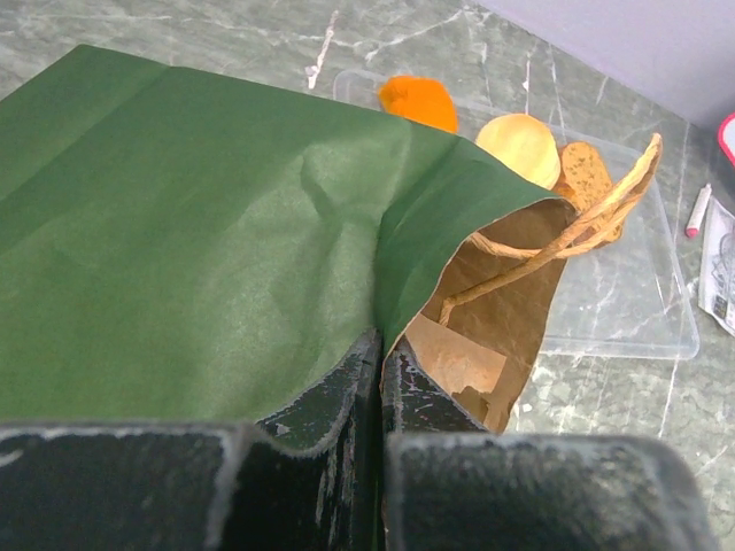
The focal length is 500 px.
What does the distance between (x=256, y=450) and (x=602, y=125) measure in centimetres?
63.9

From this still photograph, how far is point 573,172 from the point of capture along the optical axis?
1.572 ft

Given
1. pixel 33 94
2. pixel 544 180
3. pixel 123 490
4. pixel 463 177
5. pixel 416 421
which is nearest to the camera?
pixel 123 490

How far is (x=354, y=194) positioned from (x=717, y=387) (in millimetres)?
489

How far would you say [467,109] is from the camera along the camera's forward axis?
49.5 centimetres

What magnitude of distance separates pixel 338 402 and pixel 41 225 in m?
0.224

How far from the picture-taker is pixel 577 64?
1.964ft

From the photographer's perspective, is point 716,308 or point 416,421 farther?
point 716,308

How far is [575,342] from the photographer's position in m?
0.440

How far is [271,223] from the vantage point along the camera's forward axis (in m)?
0.221

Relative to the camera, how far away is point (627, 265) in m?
0.503

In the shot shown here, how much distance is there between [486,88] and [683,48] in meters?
0.276

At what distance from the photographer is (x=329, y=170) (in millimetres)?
219

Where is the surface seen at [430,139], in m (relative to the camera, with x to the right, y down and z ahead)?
(0.027, -0.057, 0.206)

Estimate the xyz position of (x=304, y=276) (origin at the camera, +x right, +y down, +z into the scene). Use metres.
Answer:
(-0.025, 0.000, 0.209)

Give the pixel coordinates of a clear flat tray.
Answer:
(632, 299)

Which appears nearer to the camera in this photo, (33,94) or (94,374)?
(94,374)

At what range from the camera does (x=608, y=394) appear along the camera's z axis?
43.3cm
